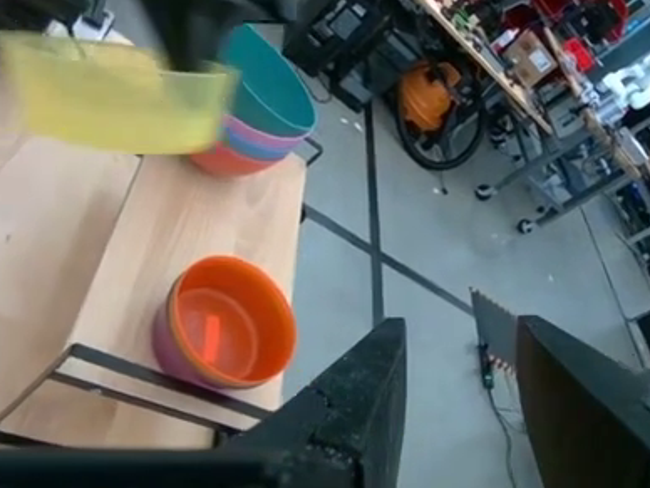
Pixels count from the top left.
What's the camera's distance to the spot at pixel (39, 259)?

620 mm

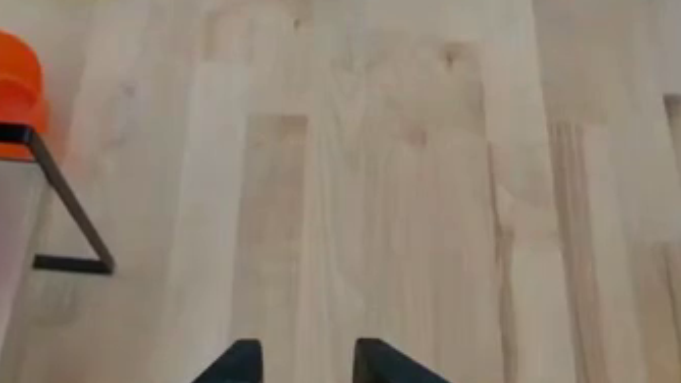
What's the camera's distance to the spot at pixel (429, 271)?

478 mm

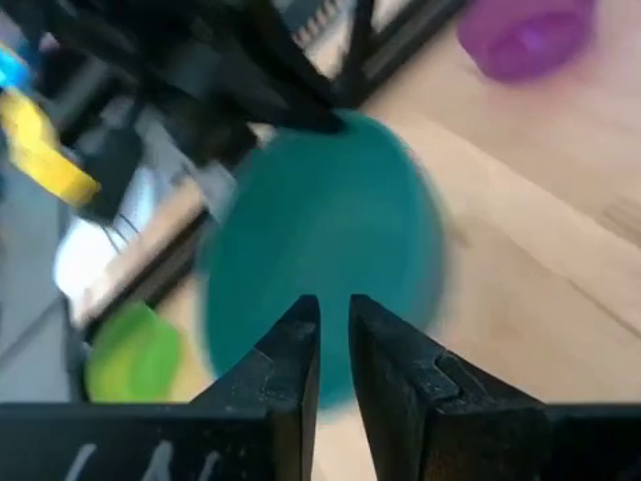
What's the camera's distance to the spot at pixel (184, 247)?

568 mm

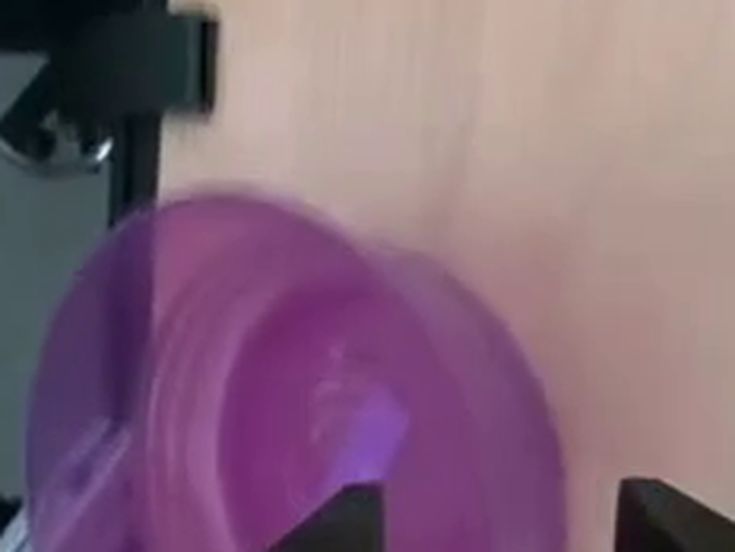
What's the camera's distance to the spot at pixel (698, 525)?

91 mm

